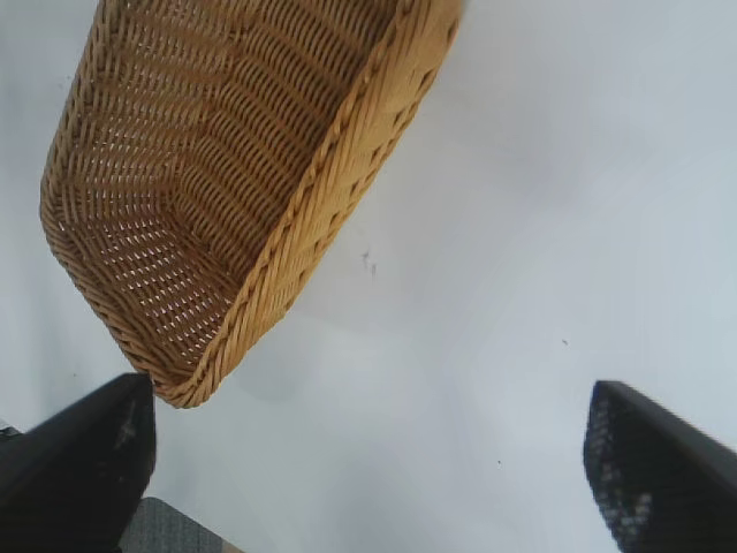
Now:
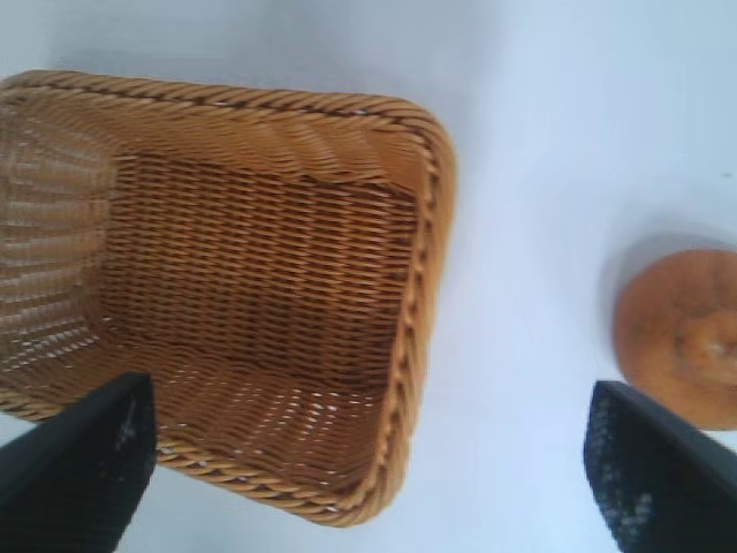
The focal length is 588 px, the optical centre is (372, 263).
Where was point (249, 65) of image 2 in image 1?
out of view
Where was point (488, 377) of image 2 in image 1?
[680, 333]
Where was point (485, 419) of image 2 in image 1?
[675, 385]
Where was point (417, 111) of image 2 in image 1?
out of view
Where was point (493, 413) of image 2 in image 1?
[686, 377]
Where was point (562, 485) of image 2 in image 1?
out of view
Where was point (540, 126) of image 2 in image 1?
out of view
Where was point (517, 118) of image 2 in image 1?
out of view
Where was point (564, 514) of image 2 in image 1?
out of view
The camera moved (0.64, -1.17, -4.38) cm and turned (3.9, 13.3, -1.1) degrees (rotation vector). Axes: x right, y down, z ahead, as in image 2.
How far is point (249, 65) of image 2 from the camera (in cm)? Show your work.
Match in image 1: out of view, so can't triangulate
Estimated depth: about 36.6 cm
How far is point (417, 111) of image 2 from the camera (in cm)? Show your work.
Match in image 1: out of view, so can't triangulate
Estimated depth: about 24.8 cm
